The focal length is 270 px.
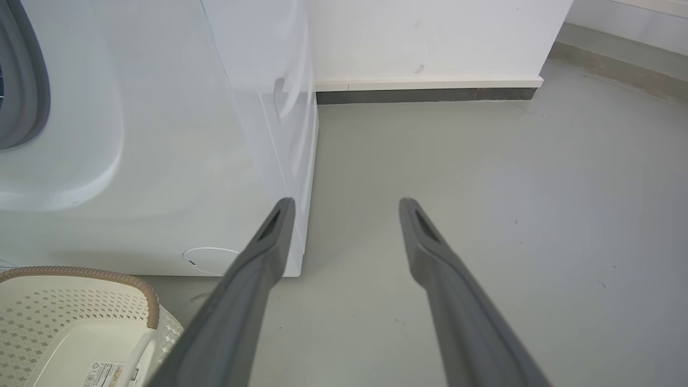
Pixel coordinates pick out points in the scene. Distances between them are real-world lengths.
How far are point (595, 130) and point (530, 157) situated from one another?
270 millimetres

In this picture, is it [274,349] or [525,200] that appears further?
[525,200]

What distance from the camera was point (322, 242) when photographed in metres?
0.545

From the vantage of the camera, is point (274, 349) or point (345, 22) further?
point (345, 22)

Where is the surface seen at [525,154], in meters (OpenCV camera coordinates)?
(0.484, -0.096, 0.688)

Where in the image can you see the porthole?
[31, 80]

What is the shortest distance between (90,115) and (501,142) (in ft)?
2.736

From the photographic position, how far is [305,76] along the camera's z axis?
1.901ft

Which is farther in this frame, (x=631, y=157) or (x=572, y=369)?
(x=631, y=157)

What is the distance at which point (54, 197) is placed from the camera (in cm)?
31.4

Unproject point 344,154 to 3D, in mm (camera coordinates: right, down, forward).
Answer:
(4, -99, 720)

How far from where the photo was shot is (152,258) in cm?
41.3

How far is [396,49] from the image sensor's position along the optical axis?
755 mm

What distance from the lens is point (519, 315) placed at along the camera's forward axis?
1.429 ft

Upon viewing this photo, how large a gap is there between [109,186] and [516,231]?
2.209ft

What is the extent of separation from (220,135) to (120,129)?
0.283ft

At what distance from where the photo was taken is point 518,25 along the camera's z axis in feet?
2.280

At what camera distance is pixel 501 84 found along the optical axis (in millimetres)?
798
